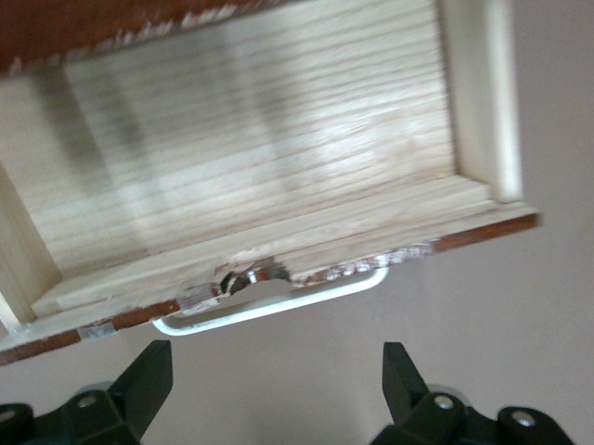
How far in front of the tool tip does the white handle seen at (278, 301) sit along the approach axis, ignoring sideways offset (cm)?
8.4
Please tell me how far I should go up or down in the gripper's own frame to center on the white handle seen at (278, 301). Use cm.
0.3 up
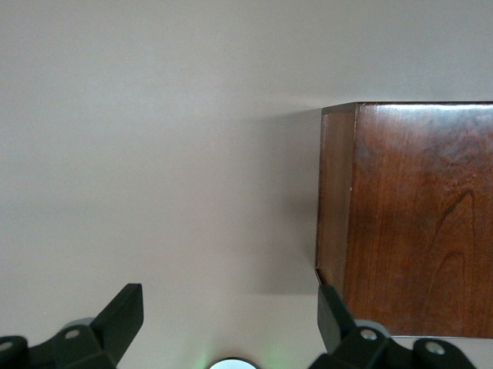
How far in front of the tool tip does the box seen at (416, 223) sit along the approach axis, ignoring sideways offset (cm)?
24.6
